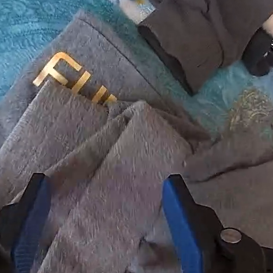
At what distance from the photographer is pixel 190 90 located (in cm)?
26.0

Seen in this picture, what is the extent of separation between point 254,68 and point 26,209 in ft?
1.000

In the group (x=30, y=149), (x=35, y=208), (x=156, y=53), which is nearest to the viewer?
(x=35, y=208)

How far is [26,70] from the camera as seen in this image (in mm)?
166

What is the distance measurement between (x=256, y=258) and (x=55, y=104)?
12.7 centimetres

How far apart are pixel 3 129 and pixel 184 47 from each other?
0.557 feet

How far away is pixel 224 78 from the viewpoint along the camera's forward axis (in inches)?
11.78

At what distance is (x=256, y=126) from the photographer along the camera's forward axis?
12.62 inches

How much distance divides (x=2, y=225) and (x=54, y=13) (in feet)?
0.552

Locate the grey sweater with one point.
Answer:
(99, 164)

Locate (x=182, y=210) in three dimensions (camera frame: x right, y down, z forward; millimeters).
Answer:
(16, 26, 98)

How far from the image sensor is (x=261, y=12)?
262 millimetres

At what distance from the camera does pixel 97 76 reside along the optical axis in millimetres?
183

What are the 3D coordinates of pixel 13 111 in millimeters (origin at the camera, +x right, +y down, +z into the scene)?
(-71, -13, 156)

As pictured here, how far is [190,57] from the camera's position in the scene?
9.88 inches

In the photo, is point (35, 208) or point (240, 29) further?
point (240, 29)

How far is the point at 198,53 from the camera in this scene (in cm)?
25.4

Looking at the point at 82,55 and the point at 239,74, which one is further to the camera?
the point at 239,74
